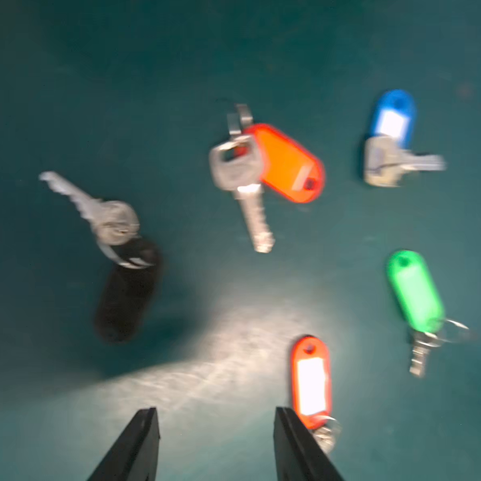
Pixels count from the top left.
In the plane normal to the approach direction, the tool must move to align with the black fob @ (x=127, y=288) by 41 millimetres to the left and 18 millimetres up.
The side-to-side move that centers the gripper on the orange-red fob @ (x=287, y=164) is 34 millimetres to the right.
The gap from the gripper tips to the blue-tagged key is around 154 millimetres.
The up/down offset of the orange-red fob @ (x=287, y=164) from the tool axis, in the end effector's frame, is 64 millimetres up.
